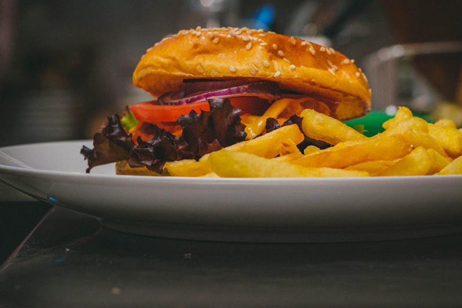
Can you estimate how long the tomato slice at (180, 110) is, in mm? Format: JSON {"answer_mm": 69}
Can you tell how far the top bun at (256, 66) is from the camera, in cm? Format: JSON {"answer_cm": 44.7}
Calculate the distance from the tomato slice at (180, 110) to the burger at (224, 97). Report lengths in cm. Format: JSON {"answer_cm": 2.3}
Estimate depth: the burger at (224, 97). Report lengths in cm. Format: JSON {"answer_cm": 45.8}
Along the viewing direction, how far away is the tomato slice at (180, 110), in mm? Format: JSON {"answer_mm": 459}
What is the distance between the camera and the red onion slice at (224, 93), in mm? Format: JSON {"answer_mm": 459}
